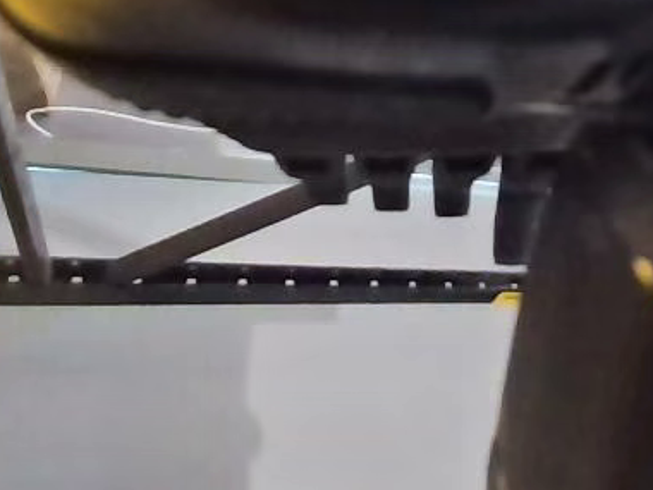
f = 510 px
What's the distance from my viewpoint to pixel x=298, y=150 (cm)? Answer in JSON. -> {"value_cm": 7.5}
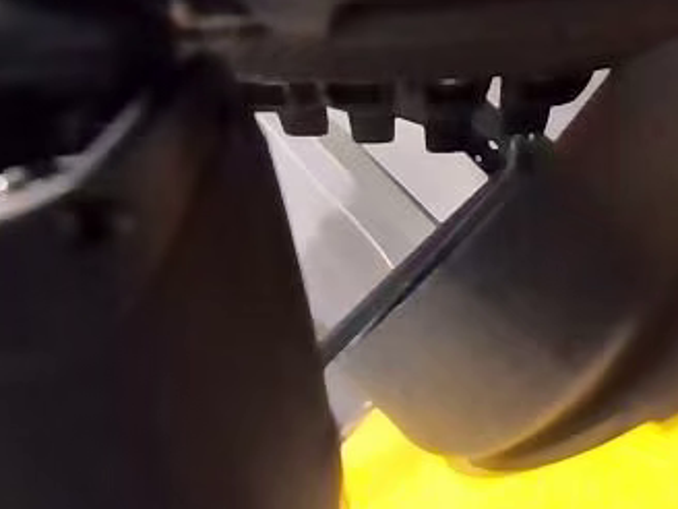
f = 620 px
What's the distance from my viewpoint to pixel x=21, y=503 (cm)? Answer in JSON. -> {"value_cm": 5.5}
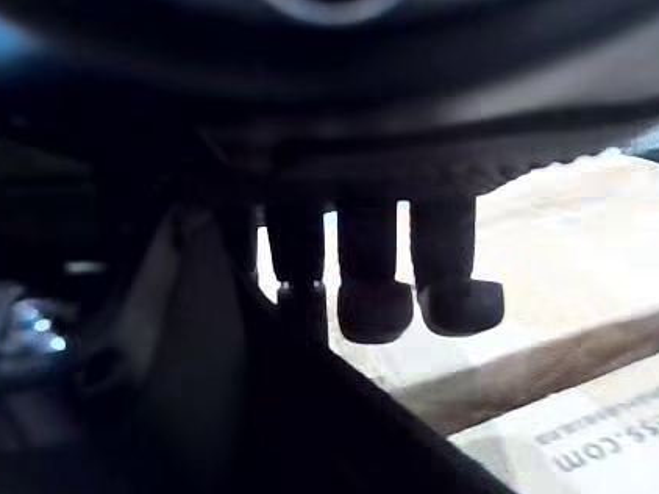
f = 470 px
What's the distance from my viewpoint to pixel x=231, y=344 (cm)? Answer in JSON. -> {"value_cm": 6.6}
